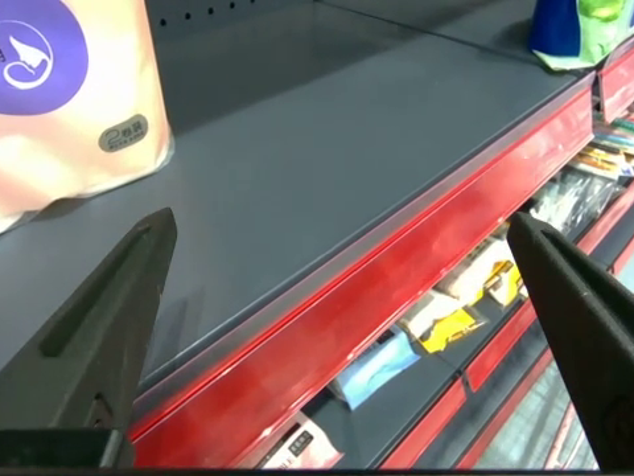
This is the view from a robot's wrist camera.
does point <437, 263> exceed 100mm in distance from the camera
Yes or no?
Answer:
Yes
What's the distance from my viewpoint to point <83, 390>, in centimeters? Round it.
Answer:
7cm
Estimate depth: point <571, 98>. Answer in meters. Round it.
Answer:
0.29m
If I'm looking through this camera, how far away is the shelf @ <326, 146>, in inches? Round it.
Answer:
9in
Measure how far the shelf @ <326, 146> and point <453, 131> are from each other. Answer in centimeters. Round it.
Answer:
7cm
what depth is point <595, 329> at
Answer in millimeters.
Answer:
89mm
